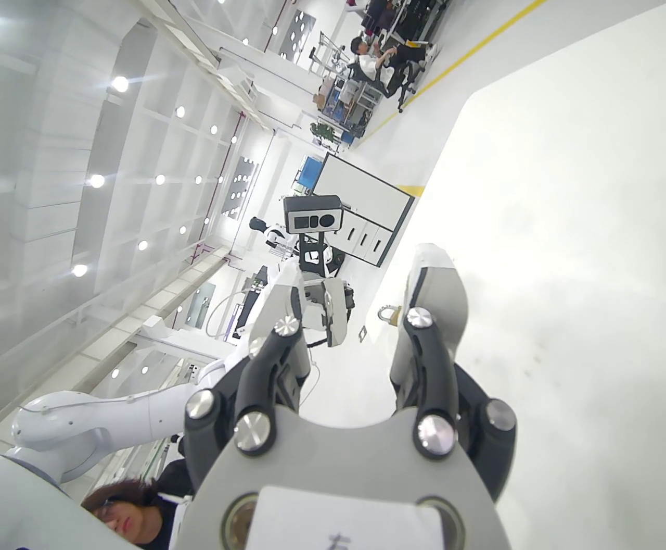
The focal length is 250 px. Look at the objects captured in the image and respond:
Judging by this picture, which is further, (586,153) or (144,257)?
(144,257)

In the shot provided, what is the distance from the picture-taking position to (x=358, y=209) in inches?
93.01

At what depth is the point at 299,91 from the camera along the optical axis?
4.771m

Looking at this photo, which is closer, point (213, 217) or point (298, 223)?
point (298, 223)

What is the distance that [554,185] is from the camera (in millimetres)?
279

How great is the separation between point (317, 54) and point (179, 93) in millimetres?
3297

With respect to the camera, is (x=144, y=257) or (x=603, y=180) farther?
(x=144, y=257)

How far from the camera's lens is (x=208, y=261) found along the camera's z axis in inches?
245.23

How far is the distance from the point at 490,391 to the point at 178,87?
538.2 cm

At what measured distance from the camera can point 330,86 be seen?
5.115 metres

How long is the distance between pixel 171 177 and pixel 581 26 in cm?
554.6

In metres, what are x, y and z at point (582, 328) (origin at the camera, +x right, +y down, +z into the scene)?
(0.209, 0.058, 0.205)

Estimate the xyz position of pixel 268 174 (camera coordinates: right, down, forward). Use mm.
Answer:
(-1776, -2239, 6339)

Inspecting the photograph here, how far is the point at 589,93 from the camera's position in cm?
26.9

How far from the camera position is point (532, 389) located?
0.224 m

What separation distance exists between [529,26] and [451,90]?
0.921 metres

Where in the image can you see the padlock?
(389, 314)

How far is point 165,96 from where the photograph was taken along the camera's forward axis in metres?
3.626
